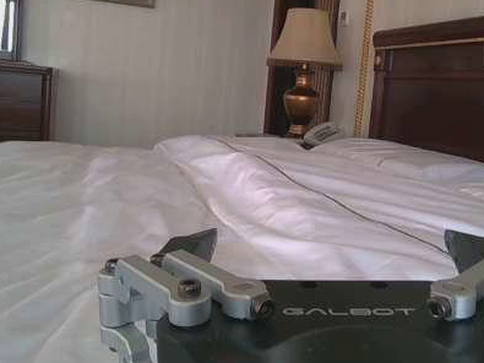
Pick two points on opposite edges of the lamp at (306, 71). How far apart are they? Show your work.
Actual size ≈ 56.0 cm
Edge pixels: (291, 8), (316, 108)
Size in the image = √((316 - 291)² + (108 - 8)²) = 103 px
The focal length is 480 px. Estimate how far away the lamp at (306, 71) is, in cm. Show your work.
Depth = focal length × actual size / size in the image = 480 × 56.0 / 103 = 261.0 cm
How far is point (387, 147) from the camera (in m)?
1.786
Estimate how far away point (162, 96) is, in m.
3.587
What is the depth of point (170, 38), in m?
3.570
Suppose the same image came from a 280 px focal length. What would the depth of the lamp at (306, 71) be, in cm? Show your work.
Depth = focal length × actual size / size in the image = 280 × 56.0 / 103 = 152.2 cm
